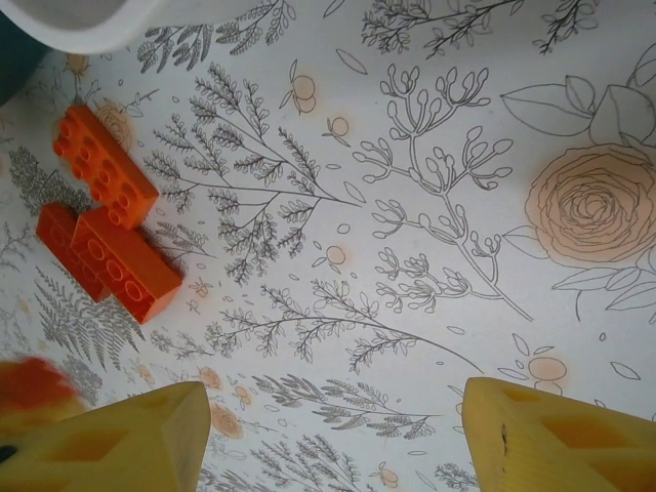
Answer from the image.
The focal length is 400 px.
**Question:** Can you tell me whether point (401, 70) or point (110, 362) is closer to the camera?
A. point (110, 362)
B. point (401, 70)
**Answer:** B. point (401, 70)

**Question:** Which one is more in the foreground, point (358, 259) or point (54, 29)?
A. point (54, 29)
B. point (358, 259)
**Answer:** A. point (54, 29)

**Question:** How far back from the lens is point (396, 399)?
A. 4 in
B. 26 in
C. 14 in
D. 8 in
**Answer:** D. 8 in

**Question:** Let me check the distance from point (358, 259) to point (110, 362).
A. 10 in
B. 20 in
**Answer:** A. 10 in

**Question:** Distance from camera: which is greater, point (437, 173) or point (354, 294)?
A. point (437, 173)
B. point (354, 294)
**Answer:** B. point (354, 294)

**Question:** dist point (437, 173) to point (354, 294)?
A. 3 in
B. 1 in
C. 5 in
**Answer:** A. 3 in

